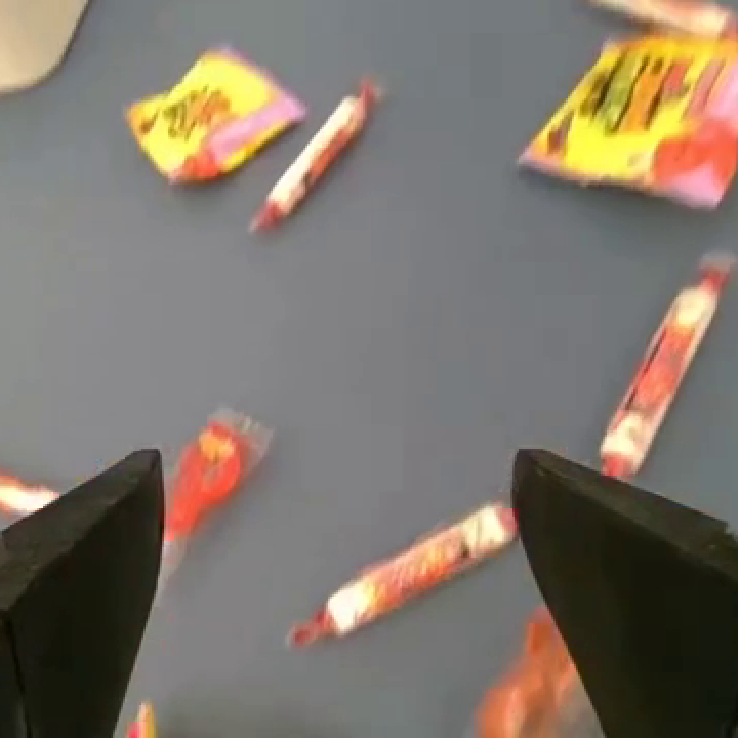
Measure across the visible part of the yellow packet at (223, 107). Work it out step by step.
Physical size ≈ 7.4 cm
Opposite edges: (152, 159), (267, 76)
Size in the image = √((267 - 152)² + (159 - 76)²) = 142 px
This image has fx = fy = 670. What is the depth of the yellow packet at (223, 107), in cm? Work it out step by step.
Depth = focal length · physical size / size in the image = 670 · 7.4 / 142 = 34.9 cm
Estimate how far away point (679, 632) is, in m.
0.07
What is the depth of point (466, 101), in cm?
29.7
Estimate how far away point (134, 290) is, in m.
0.32
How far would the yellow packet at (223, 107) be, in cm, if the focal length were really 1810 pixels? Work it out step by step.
Depth = focal length · physical size / size in the image = 1810 · 7.4 / 142 = 94.3 cm
